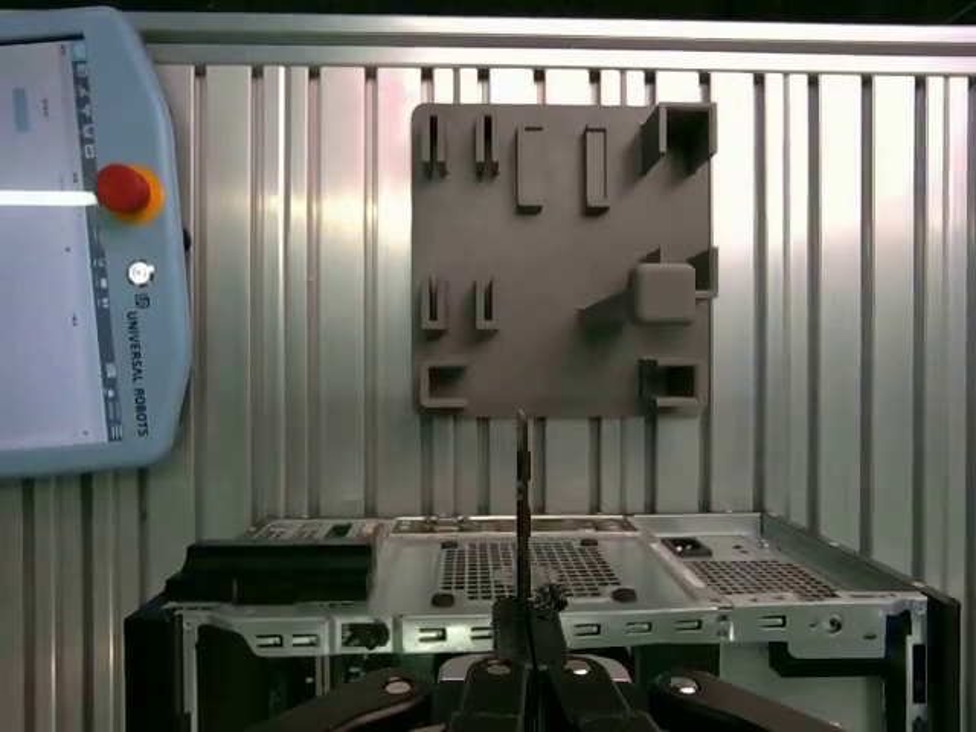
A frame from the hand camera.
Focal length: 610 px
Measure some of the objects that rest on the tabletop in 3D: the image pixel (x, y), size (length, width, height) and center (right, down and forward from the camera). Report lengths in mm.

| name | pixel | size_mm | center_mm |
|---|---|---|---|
| gray plastic fixture plate | [565, 260] | [212, 205, 145] | [54, -73, 355] |

